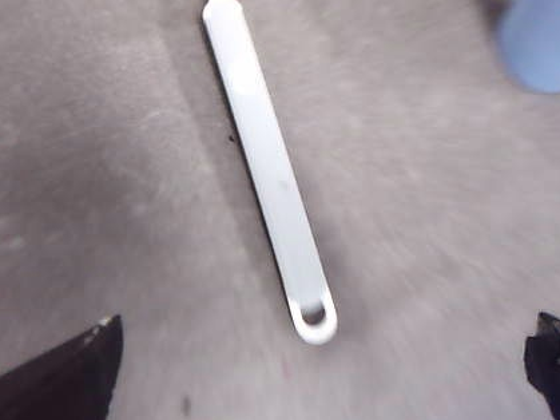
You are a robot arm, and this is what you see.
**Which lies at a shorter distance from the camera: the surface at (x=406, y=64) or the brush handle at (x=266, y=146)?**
brush handle at (x=266, y=146)

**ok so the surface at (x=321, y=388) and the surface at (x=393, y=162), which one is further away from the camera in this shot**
surface at (x=393, y=162)

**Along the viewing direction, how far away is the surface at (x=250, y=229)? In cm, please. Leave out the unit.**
28.4

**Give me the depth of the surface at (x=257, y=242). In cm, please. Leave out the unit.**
28.2

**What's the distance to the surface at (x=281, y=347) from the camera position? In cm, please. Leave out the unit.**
26.7

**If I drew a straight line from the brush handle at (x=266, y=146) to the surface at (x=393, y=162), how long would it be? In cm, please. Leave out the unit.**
7.2

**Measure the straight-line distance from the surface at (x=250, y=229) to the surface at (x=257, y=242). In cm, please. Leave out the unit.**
0.7

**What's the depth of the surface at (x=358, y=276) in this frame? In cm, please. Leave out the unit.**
28.4

